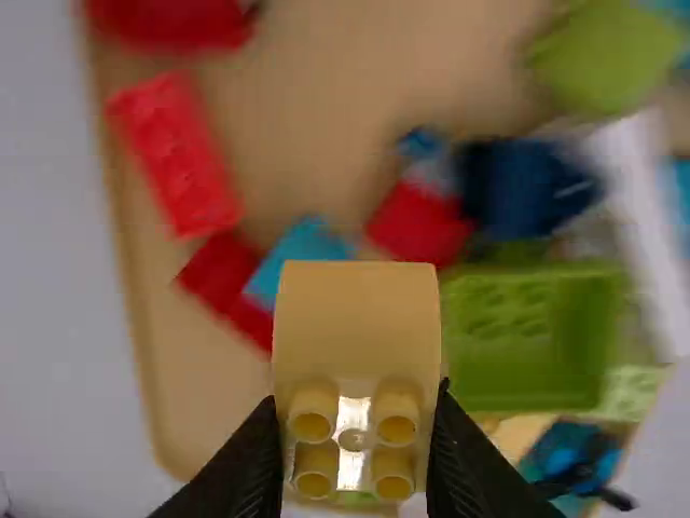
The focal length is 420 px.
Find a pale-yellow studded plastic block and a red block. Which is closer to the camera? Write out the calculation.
Pale-yellow studded plastic block: at (358, 324), depth ≈ 8.1 cm
Red block: at (156, 116), depth ≈ 17.1 cm
Compare the depths: 8.1 < 17.1
Answer: pale-yellow studded plastic block
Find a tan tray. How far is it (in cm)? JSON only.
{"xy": [309, 105], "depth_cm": 17.4}
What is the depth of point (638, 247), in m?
0.142
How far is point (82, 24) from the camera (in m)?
0.172
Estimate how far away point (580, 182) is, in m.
0.135
